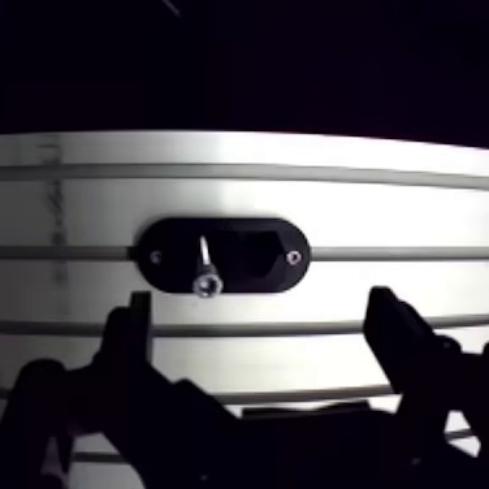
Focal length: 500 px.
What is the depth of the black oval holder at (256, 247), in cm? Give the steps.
Actual size ≈ 10.9 cm
Opposite edges: (130, 255), (311, 257)
Size in pixels = sqrt((311 - 130)^2 + (257 - 255)^2) = 181 px
Depth = focal length * actual size / size in pixels = 500 * 10.9 / 181 = 30.1 cm
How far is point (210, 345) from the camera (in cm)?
31.5
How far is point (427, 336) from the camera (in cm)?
13.5
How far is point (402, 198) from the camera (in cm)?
29.7
